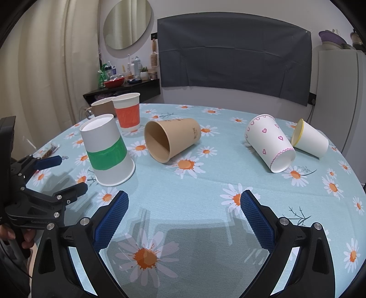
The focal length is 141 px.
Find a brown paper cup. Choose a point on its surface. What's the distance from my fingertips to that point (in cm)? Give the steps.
Where the fingertips would meet: pixel (183, 191), depth ≈ 12.9 cm
Brown paper cup: pixel (174, 139), depth ≈ 20.8 cm
Ahead = object depth − fingertip depth = 20.8 − 12.9 = 7.9 cm
Right of the fingertips ≈ -1.4 cm
Down from the fingertips ≈ -5.7 cm
Straight-line distance = √(ahead² + right² + down²) = √(7.9² + (-1.4)² + (-5.7)²) = 9.8 cm
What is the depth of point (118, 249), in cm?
11.3
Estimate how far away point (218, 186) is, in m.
0.188
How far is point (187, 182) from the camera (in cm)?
19.8
